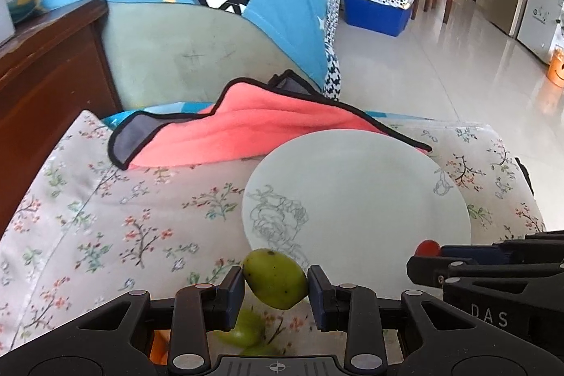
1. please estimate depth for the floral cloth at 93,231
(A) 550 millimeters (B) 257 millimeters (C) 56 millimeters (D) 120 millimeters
B
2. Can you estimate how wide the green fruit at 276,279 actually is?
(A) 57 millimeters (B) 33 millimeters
B
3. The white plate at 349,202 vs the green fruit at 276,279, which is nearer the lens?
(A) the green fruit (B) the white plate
A
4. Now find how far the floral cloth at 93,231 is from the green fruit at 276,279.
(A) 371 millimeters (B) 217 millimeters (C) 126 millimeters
B
